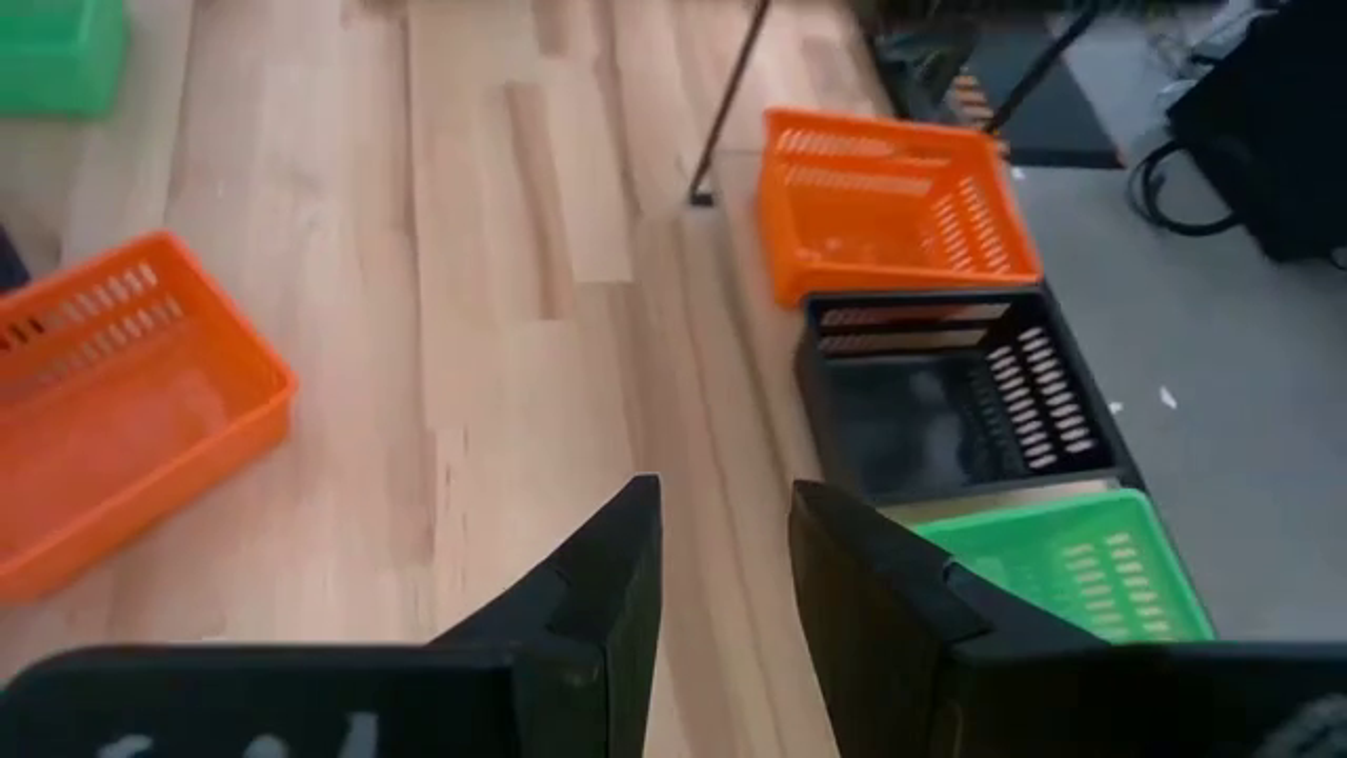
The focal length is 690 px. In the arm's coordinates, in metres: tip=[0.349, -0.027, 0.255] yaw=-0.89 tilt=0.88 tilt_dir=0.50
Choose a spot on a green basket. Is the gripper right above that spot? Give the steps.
Green basket: pixel (1078, 554)
Spot straight below the gripper: (579, 675)
Gap right in the picture: about 0.251 m
Gap up in the picture: about 0.057 m
Picture right, in the arm's axes = (cos(yaw), sin(yaw)) = (cos(-0.89), sin(-0.89)) = (0.629, -0.777)
Picture up, in the arm's axes = (-sin(yaw), cos(yaw)) = (0.777, 0.629)
Move = gap right * picture right + gap up * picture up = 0.251 * (0.629, -0.777) + 0.057 * (0.777, 0.629) = (0.202, -0.159) m
Goal = tip + move = (0.349, -0.027) + (0.202, -0.159) = (0.551, -0.186) m
Distance to move = sqrt(0.202^2 + (-0.159)^2) = 0.257 m
Lined up (within 0.02 m)? 0.257 >= 0.02, so no
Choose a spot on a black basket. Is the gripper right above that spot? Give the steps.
Black basket: pixel (956, 409)
Spot straight below the gripper: (579, 675)
Gap right in the picture: about 0.211 m
Gap up in the picture: about 0.148 m
Picture right, in the arm's axes = (cos(yaw), sin(yaw)) = (cos(-0.89), sin(-0.89)) = (0.629, -0.777)
Picture up, in the arm's axes = (-sin(yaw), cos(yaw)) = (0.777, 0.629)
Move = gap right * picture right + gap up * picture up = 0.211 * (0.629, -0.777) + 0.148 * (0.777, 0.629) = (0.248, -0.071) m
Goal = tip + move = (0.349, -0.027) + (0.248, -0.071) = (0.597, -0.098) m
Distance to move = sqrt(0.248^2 + (-0.071)^2) = 0.258 m
Lined up (within 0.02 m)? 0.258 >= 0.02, so no
